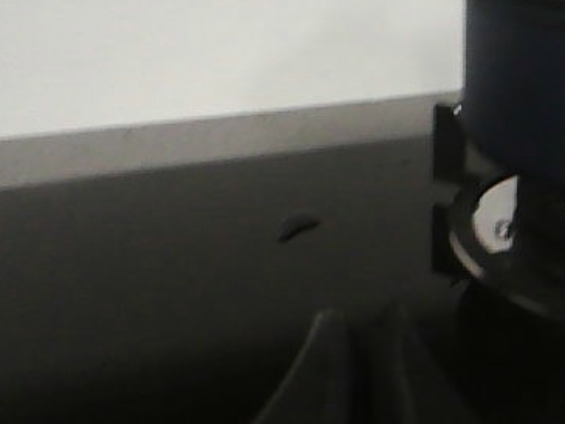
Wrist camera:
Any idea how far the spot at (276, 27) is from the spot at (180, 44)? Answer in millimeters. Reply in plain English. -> A straight line from the spot at (276, 27) to the spot at (180, 44) would be 72 mm long.
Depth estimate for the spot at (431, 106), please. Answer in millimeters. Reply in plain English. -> Relative to the camera, the spot at (431, 106) sits at a depth of 595 mm.
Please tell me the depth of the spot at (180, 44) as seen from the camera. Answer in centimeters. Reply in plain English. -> The spot at (180, 44) is at a depth of 56.6 cm.
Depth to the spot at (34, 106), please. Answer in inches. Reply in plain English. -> Measured from the camera, the spot at (34, 106) is 22.4 in away.
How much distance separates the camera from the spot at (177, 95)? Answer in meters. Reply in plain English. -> In camera coordinates, the spot at (177, 95) has a depth of 0.583 m.
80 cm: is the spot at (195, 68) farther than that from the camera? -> No
